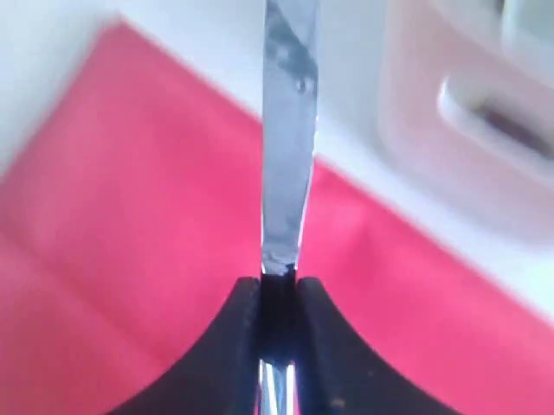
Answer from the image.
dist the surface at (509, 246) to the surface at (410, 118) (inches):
4.3
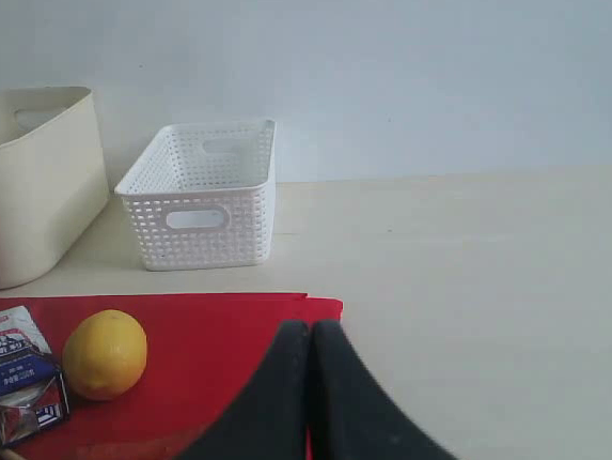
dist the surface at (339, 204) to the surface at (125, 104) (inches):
11.8
